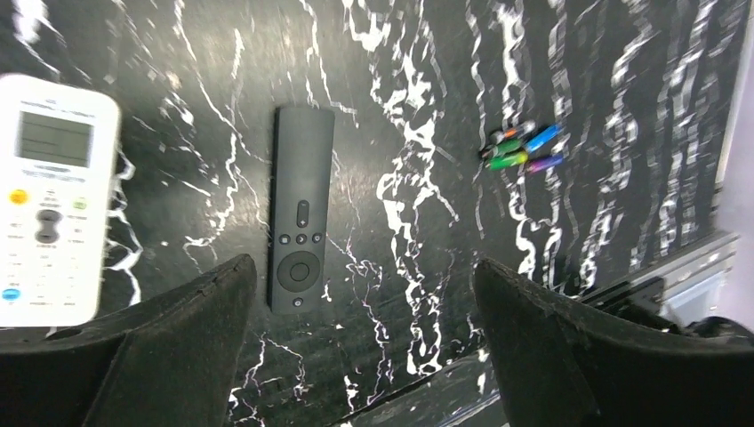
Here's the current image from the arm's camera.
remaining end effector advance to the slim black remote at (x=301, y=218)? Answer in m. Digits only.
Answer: 0.089
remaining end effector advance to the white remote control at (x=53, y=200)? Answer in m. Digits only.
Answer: 0.050
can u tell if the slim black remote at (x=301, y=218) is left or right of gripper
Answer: left
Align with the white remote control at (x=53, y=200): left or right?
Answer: left
